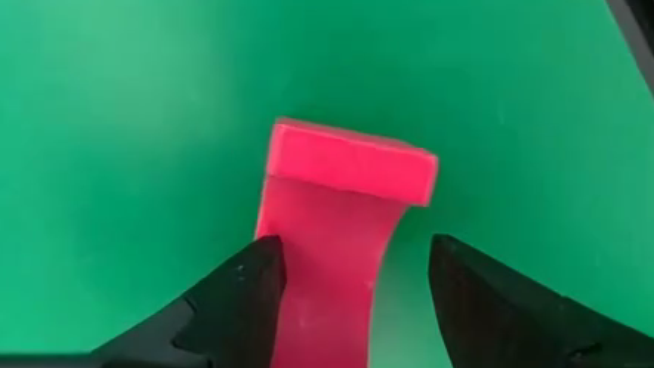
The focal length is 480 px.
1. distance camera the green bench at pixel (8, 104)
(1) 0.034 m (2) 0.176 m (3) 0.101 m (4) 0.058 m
(3) 0.101 m
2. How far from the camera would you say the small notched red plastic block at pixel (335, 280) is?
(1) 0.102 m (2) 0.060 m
(1) 0.102 m
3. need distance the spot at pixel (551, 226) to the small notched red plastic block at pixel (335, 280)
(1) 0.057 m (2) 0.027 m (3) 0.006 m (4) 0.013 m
(1) 0.057 m
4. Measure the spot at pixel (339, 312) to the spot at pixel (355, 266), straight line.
0.011 m
